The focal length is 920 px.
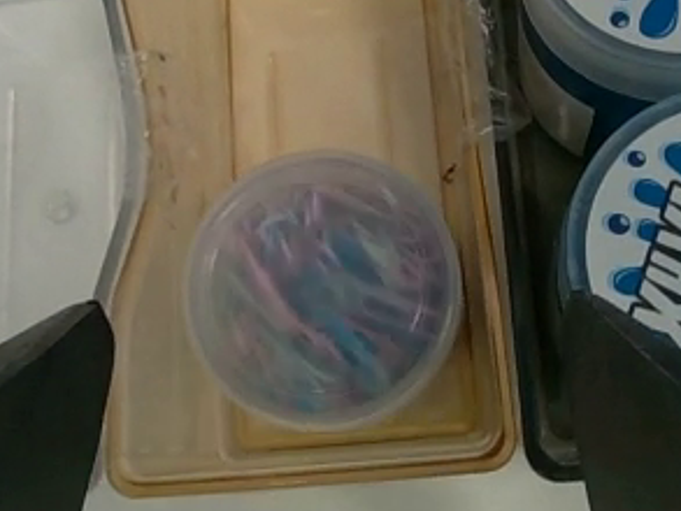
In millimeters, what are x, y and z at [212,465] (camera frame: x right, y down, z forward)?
(-25, 40, 181)

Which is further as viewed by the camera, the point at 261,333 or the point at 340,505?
the point at 340,505

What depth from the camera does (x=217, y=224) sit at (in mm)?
202

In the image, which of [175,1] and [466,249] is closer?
[466,249]

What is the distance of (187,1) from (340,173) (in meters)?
0.08

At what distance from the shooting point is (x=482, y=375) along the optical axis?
0.18 metres

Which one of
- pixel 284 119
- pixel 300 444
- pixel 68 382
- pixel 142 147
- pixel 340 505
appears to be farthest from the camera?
pixel 284 119

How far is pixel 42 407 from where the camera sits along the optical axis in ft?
0.40

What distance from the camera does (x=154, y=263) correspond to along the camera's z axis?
202 millimetres

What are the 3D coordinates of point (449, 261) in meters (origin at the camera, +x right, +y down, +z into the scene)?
(0.022, 0.001, 0.189)

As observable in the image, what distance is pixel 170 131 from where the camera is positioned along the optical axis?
218 mm

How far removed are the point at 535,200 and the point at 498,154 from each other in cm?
1.4

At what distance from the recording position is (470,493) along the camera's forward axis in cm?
23.1

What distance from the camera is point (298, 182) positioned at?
0.20 meters

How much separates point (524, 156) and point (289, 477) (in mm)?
92

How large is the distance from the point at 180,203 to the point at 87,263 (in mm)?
63

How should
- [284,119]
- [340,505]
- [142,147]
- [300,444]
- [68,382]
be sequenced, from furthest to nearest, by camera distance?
[284,119] → [340,505] → [142,147] → [300,444] → [68,382]

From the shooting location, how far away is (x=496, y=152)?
203 mm

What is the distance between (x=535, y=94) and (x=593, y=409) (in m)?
0.10

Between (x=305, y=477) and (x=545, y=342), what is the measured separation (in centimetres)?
5.3

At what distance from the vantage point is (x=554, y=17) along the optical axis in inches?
7.11

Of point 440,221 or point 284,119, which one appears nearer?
point 440,221

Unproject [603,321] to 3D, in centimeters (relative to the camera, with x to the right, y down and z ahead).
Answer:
(3.7, 0.9, 12.7)
